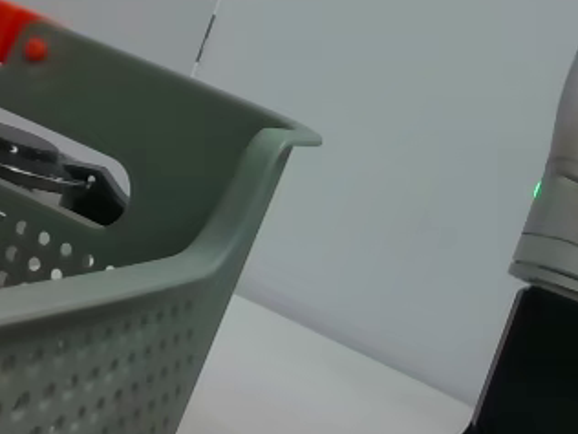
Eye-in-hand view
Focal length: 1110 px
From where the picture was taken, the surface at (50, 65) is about 16.0 inches away.
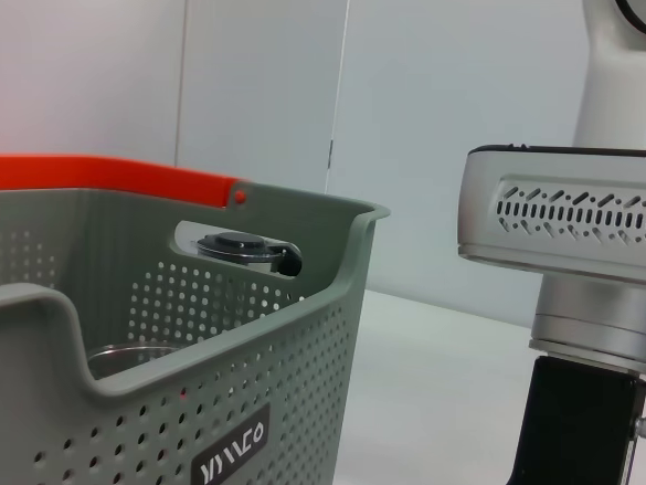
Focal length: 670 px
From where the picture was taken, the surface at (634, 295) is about 11.7 inches away.
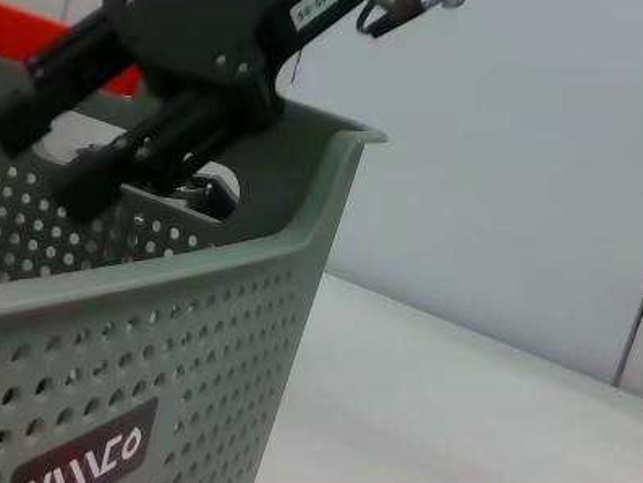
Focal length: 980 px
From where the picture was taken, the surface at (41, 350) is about 8.7 inches away.
